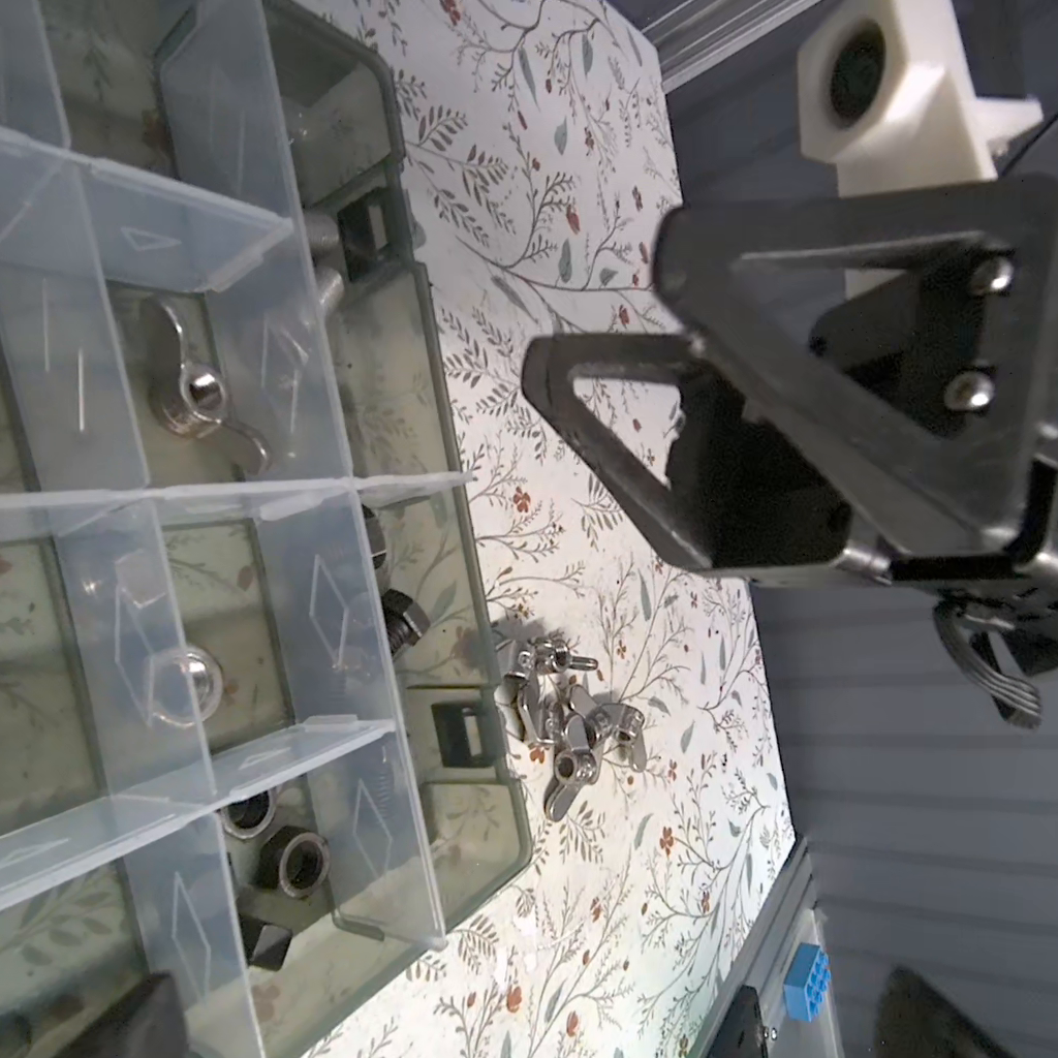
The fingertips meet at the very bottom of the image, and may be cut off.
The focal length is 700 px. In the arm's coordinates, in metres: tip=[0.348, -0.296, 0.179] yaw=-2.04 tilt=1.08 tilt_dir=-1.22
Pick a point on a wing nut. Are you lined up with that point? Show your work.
Wing nut: at (196, 396)
Going straight down, the gripper lands at: (46, 907)
Error right in the image ≈ 0.017 m
Error up in the image ≈ 0.148 m
Image right, in the arm's axes = (cos(yaw), sin(yaw)) = (cos(-2.04), sin(-2.04)) = (-0.452, -0.892)
Image up, in the arm's axes = (-sin(yaw), cos(yaw)) = (0.892, -0.452)
Move = error right * image right + error up * image up = 0.017 * (-0.452, -0.892) + 0.148 * (0.892, -0.452) = (0.124, -0.082) m
Goal = tip + move = (0.348, -0.296) + (0.124, -0.082) = (0.472, -0.378) m
Distance to move = sqrt(0.124^2 + (-0.082)^2) = 0.149 m
Lined up (within 0.02 m)? 0.149 >= 0.02, so no
